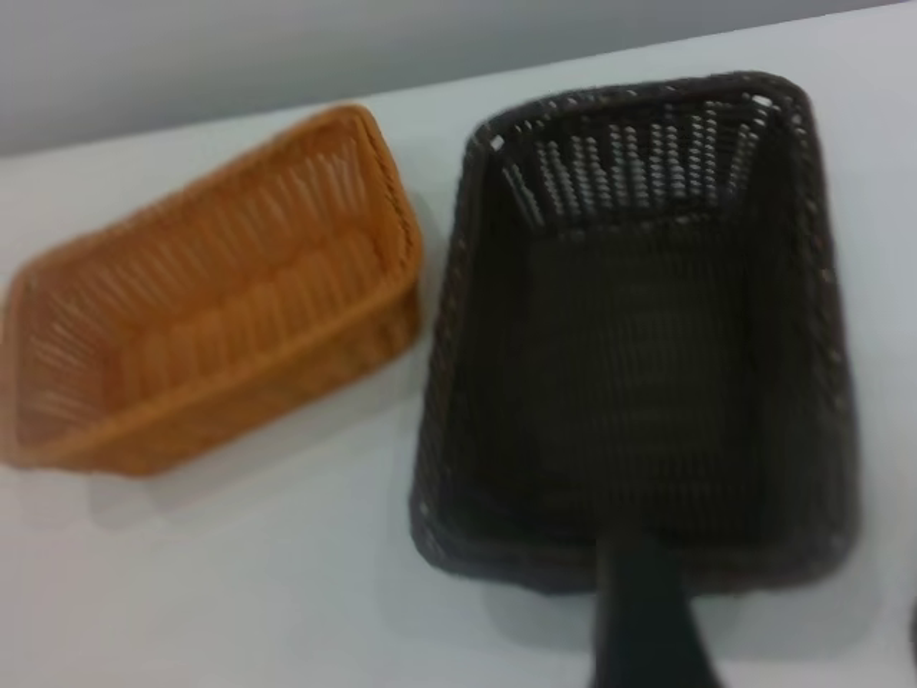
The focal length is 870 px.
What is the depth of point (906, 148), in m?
0.563
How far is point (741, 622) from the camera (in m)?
0.439
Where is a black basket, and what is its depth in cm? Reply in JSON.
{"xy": [645, 328], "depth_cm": 54.2}
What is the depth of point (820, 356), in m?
0.407
